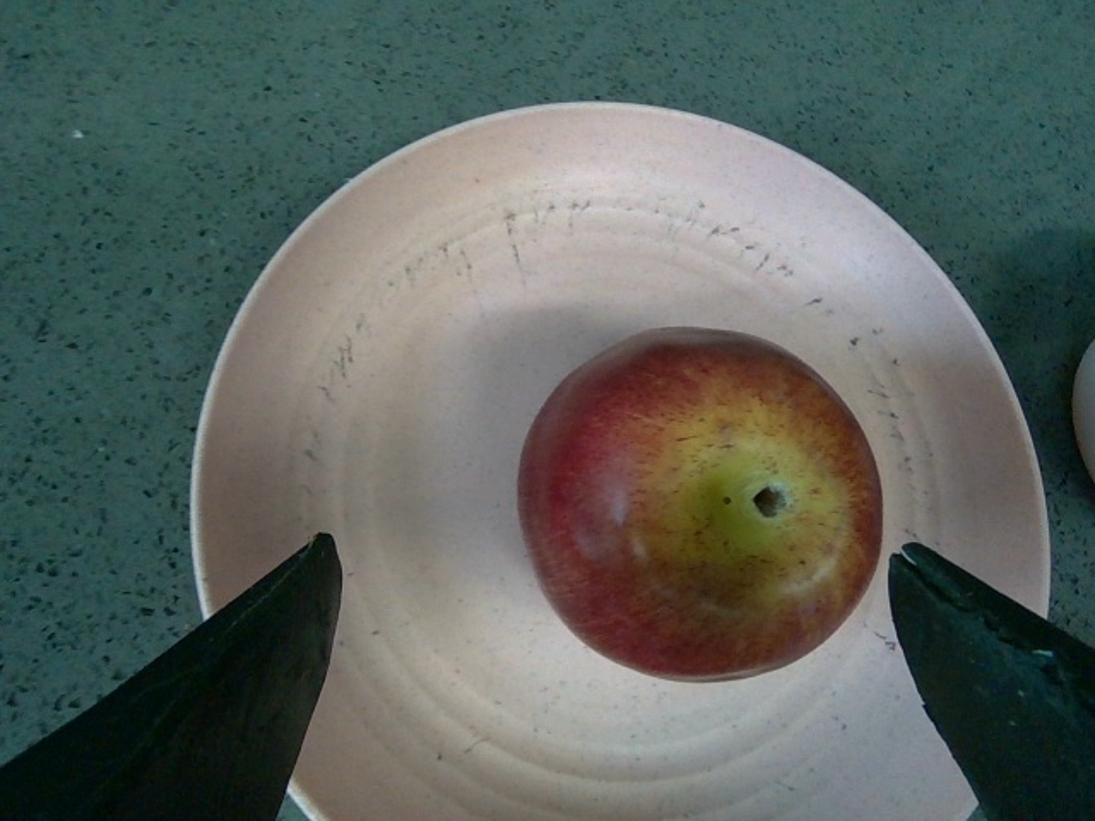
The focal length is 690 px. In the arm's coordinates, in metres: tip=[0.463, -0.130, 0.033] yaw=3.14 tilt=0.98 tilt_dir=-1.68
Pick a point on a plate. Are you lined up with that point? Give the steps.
Plate: pixel (397, 349)
Where the gripper would land if lowered vertically: (551, 613)
Gap right in the picture ≈ -0.040 m
Gap up in the picture ≈ 0.078 m
Picture right, in the arm's axes = (cos(yaw), sin(yaw)) = (cos(3.14), sin(3.14)) = (-1.000, 0.002)
Picture up, in the arm's axes = (-sin(yaw), cos(yaw)) = (-0.002, -1.000)
Move = gap right · picture right + gap up · picture up = -0.040 · (-1.000, 0.002) + 0.078 · (-0.002, -1.000) = (0.040, -0.078) m
Goal = tip + move = (0.463, -0.130) + (0.040, -0.078) = (0.503, -0.208) m
Distance to move = √(0.040² + (-0.078)²) = 0.088 m
Lined up (within 0.02 m)? 0.088 ≥ 0.02, so no
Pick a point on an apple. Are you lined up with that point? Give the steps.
Apple: pixel (702, 488)
Where the gripper would land if lowered vertically: (551, 613)
Gap right in the picture ≈ 0.022 m
Gap up in the picture ≈ 0.018 m
Picture right, in the arm's axes = (cos(yaw), sin(yaw)) = (cos(3.14), sin(3.14)) = (-1.000, 0.002)
Picture up, in the arm's axes = (-sin(yaw), cos(yaw)) = (-0.002, -1.000)
Move = gap right · picture right + gap up · picture up = 0.022 · (-1.000, 0.002) + 0.018 · (-0.002, -1.000) = (-0.022, -0.018) m
Goal = tip + move = (0.463, -0.130) + (-0.022, -0.018) = (0.441, -0.148) m
Distance to move = √((-0.022)² + (-0.018)²) = 0.028 m
Lined up (within 0.02 m)? 0.028 ≥ 0.02, so no
